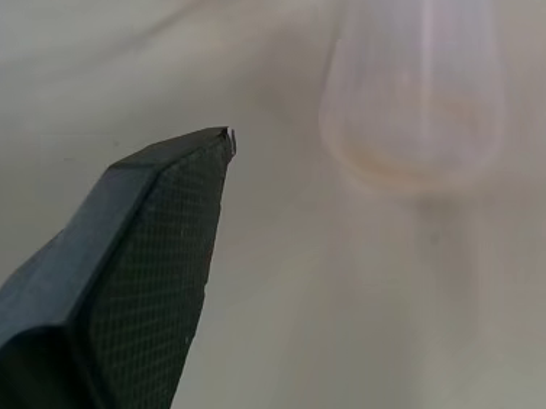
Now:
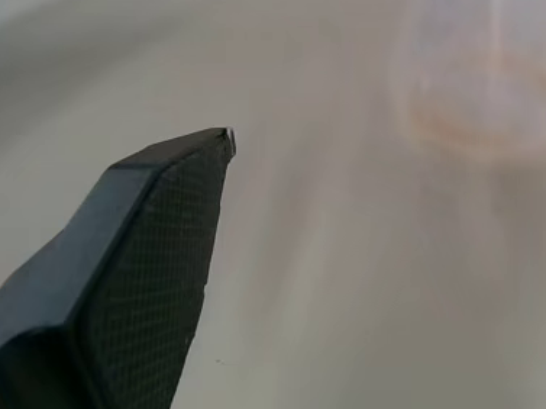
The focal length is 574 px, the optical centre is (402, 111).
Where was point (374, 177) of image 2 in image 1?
[313, 218]
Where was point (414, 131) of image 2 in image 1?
[348, 170]
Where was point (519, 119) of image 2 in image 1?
[446, 155]
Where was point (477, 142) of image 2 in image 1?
[410, 179]
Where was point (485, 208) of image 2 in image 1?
[424, 241]
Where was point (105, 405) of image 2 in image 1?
on the gripper
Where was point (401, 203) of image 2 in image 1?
[343, 242]
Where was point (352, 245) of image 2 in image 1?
[298, 288]
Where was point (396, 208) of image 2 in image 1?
[338, 247]
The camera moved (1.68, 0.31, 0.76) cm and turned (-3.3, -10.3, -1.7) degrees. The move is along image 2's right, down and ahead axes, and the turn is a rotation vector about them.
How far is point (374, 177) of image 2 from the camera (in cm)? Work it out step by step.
Same point in image 1: (313, 218)
Lens distortion: small
Corrected for the turn = (313, 218) rotated by (3.3, 10.3, 1.7) degrees = (415, 182)
Shift in x = 415 - 374 = 41 px
Pixels from centre = 415 - 402 = 13 px
Depth = (focal length × move right - pixels from centre × move ahead) / shift = (574 × 1.68 - 13 × 0.76) / 41 = (964.32 - 9.88) / 41 = 954.44 / 41 = 23.3 cm
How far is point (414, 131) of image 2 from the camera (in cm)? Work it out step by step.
Same point in image 1: (348, 170)
Lens distortion: small
Corrected for the turn = (348, 170) rotated by (3.3, 10.3, 1.7) degrees = (450, 137)
Shift in x = 450 - 414 = 36 px
Pixels from centre = 450 - 402 = 48 px
Depth = (focal length × move right - pixels from centre × move ahead) / shift = (574 × 1.68 - 48 × 0.76) / 36 = (964.32 - 36.48) / 36 = 927.84 / 36 = 25.8 cm
